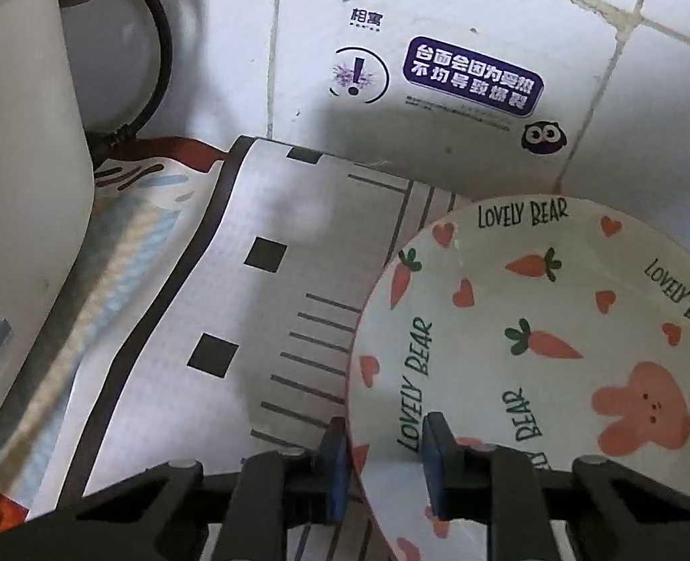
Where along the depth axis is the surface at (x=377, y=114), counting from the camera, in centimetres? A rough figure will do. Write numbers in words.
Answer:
twenty-three centimetres
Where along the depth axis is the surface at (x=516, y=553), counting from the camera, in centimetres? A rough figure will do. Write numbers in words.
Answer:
six centimetres
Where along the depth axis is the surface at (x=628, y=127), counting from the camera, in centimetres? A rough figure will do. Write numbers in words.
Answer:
twenty centimetres
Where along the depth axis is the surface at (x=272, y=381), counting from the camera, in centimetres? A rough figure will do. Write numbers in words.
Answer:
seventeen centimetres
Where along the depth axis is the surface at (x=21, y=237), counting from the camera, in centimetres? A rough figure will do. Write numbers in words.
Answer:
fourteen centimetres
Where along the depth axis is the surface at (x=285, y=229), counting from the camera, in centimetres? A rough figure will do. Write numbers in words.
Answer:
twenty-one centimetres
